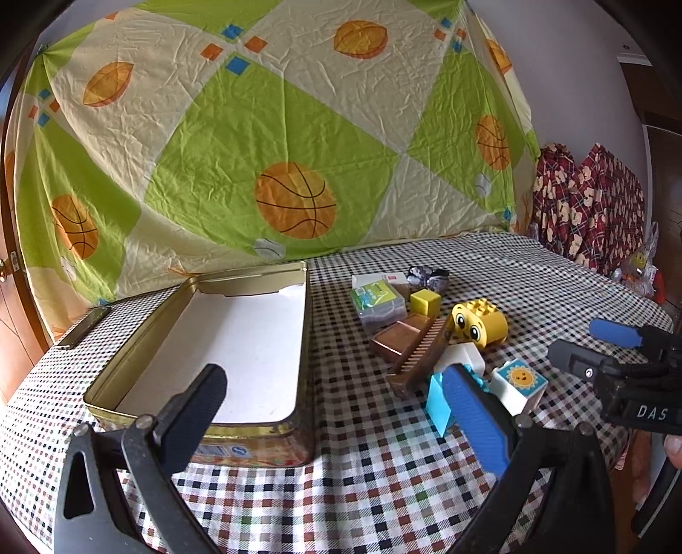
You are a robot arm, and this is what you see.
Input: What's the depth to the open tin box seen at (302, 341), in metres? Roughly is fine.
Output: 0.20 m.
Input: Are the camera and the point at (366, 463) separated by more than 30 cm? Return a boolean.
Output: False
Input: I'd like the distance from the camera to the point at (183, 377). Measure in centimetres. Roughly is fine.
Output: 22 cm.
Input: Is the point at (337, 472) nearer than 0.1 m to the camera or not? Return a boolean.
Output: False
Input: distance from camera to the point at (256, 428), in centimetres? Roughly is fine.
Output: 12 cm.
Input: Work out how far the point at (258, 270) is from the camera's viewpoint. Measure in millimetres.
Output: 386 mm.
